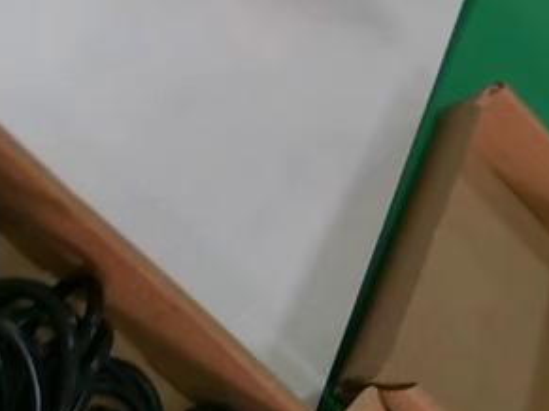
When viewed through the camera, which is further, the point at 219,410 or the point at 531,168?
the point at 531,168

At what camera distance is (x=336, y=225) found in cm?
43.2

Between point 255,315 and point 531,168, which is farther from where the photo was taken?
point 531,168

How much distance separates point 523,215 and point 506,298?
75 mm

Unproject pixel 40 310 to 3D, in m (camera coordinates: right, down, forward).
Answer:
(-0.081, 0.036, 0.251)

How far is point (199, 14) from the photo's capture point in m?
0.412

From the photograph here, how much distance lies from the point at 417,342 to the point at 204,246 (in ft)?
0.514

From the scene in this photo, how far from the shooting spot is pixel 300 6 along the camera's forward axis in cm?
47.1

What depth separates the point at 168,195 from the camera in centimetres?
36.1

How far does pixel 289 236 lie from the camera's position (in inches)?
15.94

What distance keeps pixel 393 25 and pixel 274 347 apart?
26.7 cm

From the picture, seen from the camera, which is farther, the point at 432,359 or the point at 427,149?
the point at 427,149

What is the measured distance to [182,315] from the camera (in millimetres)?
287

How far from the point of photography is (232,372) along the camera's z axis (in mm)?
301

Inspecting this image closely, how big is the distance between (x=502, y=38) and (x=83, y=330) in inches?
18.98

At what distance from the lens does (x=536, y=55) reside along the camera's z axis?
2.153 feet

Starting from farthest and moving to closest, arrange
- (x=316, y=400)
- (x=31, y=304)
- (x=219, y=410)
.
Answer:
(x=316, y=400) > (x=219, y=410) > (x=31, y=304)

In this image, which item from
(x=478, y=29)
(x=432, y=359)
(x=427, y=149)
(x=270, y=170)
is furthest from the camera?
(x=478, y=29)

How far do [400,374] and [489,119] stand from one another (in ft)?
0.744

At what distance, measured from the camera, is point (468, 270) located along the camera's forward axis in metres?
0.502

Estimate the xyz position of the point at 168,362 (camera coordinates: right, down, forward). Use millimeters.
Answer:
(-45, 67, 316)

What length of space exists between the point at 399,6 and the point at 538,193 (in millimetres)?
170

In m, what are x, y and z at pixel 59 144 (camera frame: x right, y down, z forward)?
(-0.098, -0.028, 0.330)
